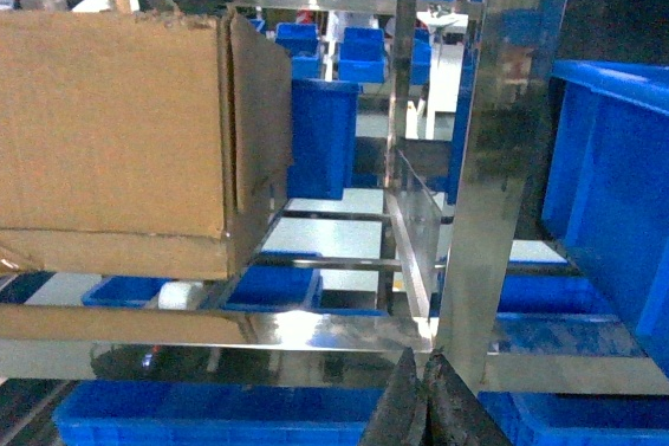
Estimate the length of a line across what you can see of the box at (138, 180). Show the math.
Actual span: about 18.9 cm
Edges: (137, 275), (141, 16)
Apparent span = sqrt((141 - 137)^2 + (275 - 16)^2) = 259 px
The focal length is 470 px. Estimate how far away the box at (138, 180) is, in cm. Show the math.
Distance from the camera = focal length * actual span / apparent span = 470 * 18.9 / 259 = 34.3 cm
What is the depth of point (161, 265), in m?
0.372
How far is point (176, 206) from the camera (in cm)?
35.3
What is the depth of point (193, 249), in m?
0.368
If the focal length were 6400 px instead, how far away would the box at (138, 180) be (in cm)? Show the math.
Distance from the camera = focal length * actual span / apparent span = 6400 * 18.9 / 259 = 467.0 cm
